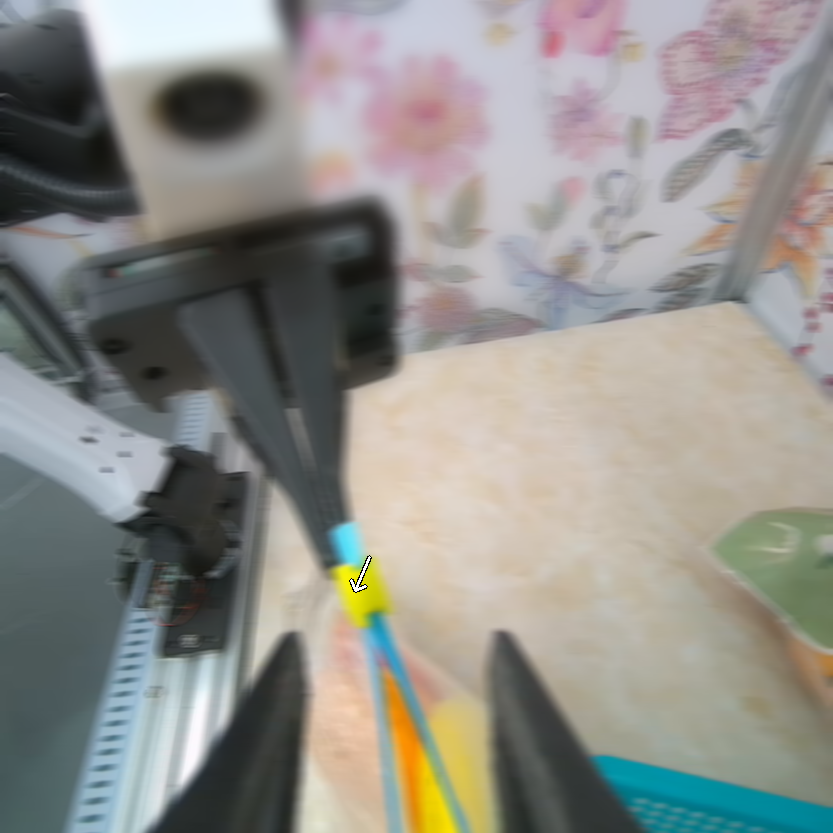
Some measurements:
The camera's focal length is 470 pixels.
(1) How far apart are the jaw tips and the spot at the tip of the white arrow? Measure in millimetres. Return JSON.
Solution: {"answer_mm": 25}
